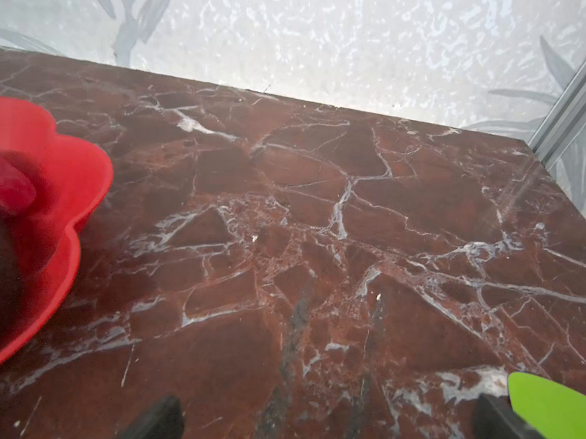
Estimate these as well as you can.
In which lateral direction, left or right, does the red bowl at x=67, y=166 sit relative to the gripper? Easy: left.
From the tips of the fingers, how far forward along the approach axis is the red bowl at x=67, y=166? 13.0 cm.
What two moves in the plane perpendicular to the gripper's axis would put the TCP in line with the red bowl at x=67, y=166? Move 16.2 cm to the left and 4.0 cm up.
